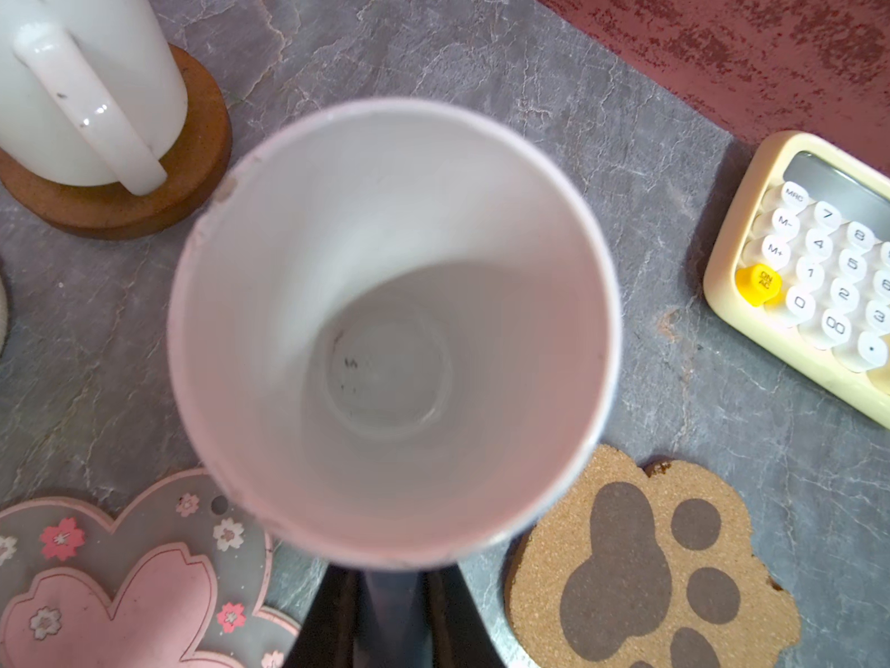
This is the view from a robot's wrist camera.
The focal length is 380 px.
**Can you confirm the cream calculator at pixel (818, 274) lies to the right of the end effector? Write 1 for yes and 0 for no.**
1

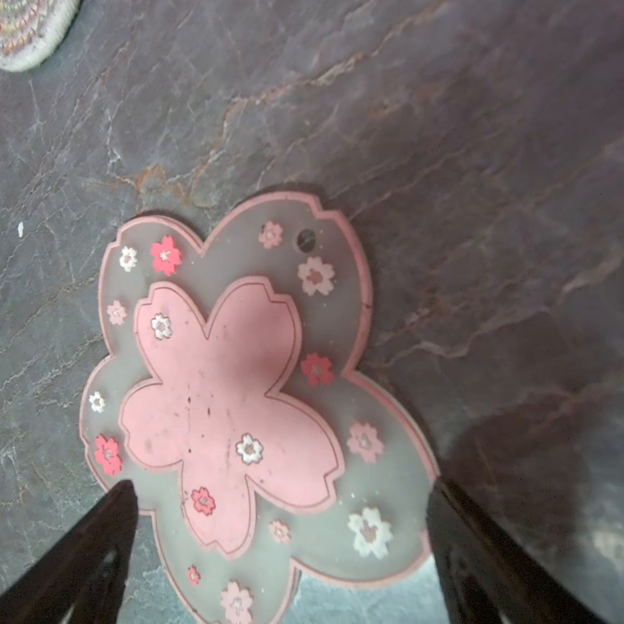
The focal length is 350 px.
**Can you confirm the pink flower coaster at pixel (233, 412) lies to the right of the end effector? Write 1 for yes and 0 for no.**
0

